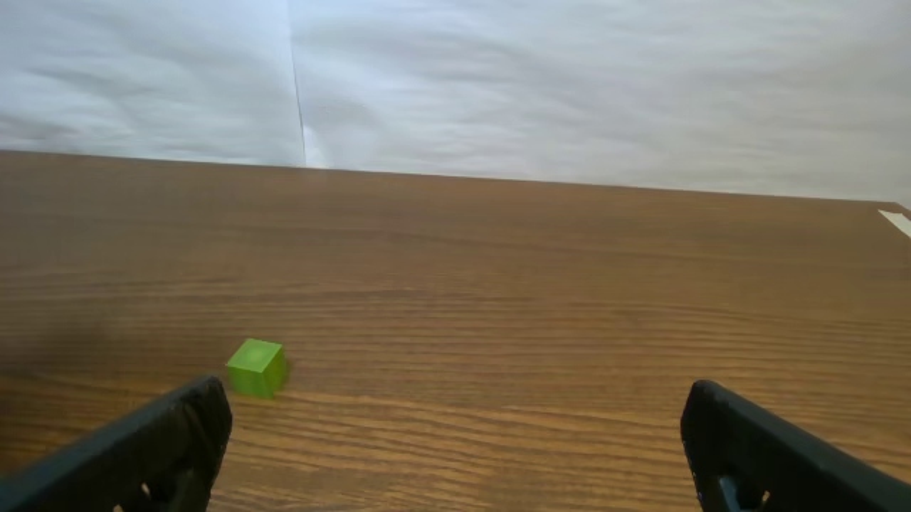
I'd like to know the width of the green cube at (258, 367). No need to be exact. Best guess: 4 centimeters.
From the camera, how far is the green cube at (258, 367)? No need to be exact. Roughly 30 centimeters from the viewpoint.
